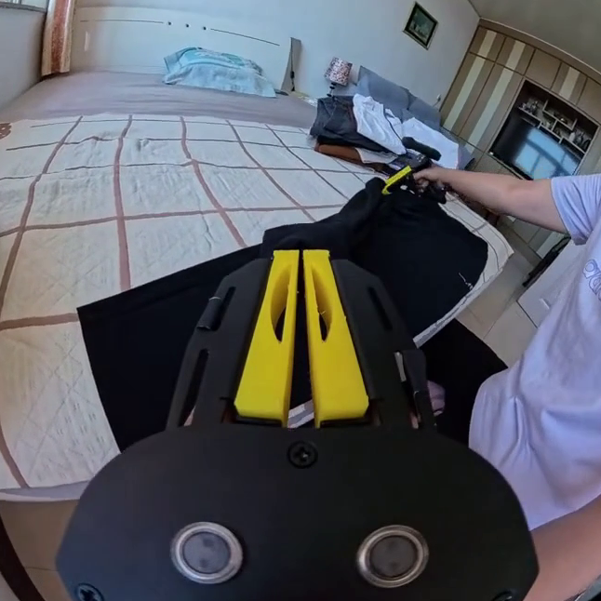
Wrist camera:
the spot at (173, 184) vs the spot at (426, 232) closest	The spot at (173, 184).
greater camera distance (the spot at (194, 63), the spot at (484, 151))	The spot at (484, 151).
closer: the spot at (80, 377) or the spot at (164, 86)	The spot at (80, 377).
